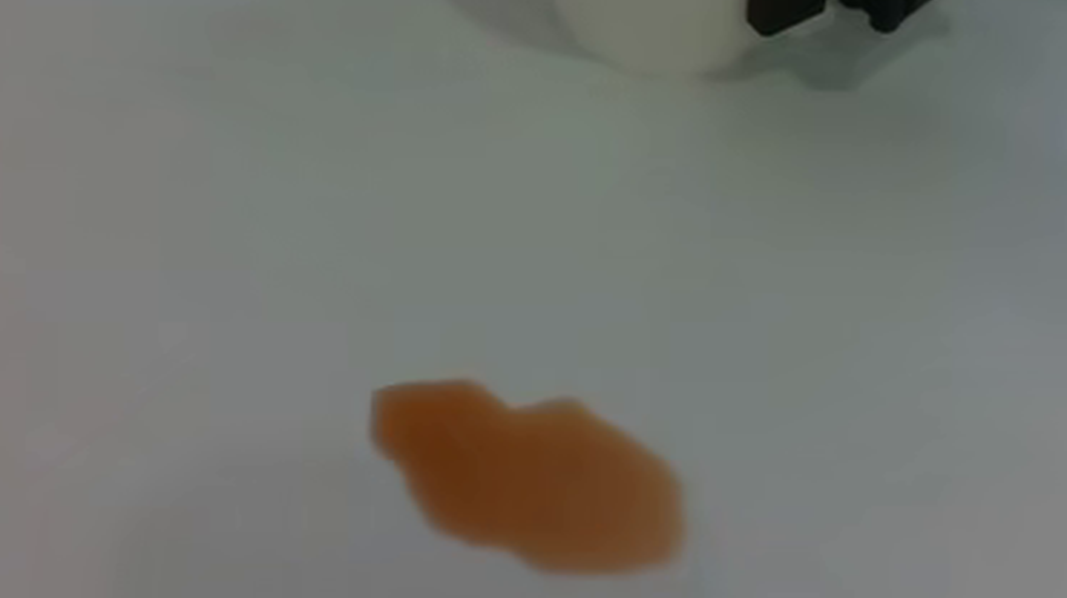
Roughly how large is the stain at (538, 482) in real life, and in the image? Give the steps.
True span ≈ 5.4 cm
Edges: (387, 455), (679, 507)
Apparent span = √((679 − 387)² + (507 − 455)²) = 297 px
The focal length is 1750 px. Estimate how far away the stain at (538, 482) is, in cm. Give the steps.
Depth = focal length × true span ÷ apparent span = 1750 × 5.4 ÷ 297 = 31.8 cm
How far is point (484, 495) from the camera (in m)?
0.317
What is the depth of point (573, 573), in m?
0.308
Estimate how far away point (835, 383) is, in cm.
35.5
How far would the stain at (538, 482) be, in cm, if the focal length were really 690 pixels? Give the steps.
Depth = focal length × true span ÷ apparent span = 690 × 5.4 ÷ 297 = 12.5 cm
